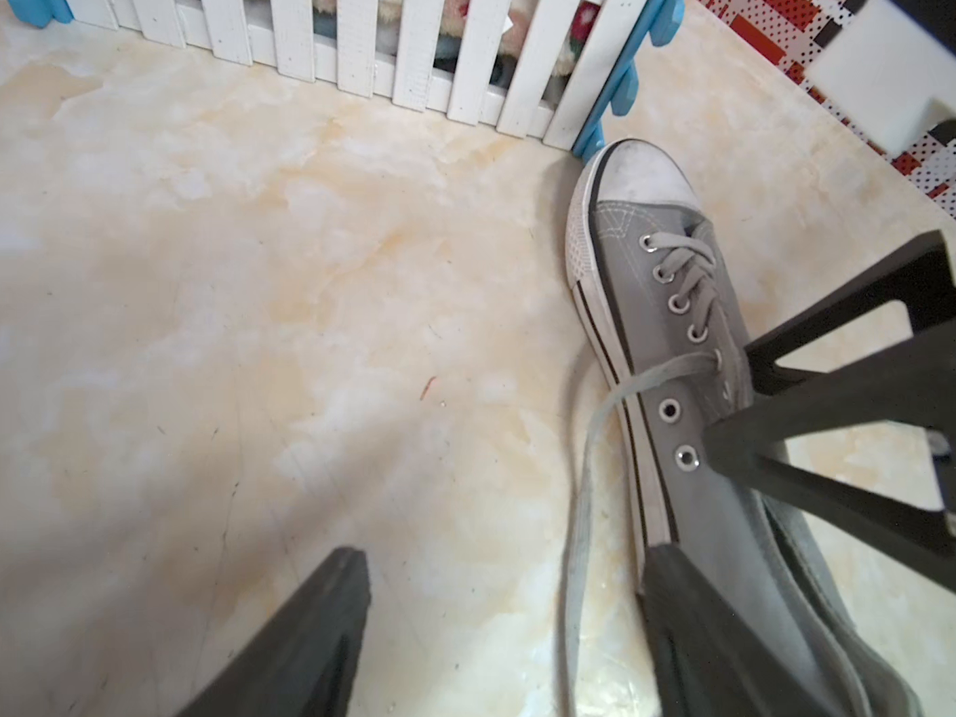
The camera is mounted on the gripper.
how much to move the arm left or right and up or down so it lines up with the sneaker at pixel (650, 283)
I need it in meters. -> 0.071 m right, 0.002 m up
Along the direction of approach, how far does the sneaker at pixel (650, 283) lie ahead of the tips (meters)? -> around 0.138 m
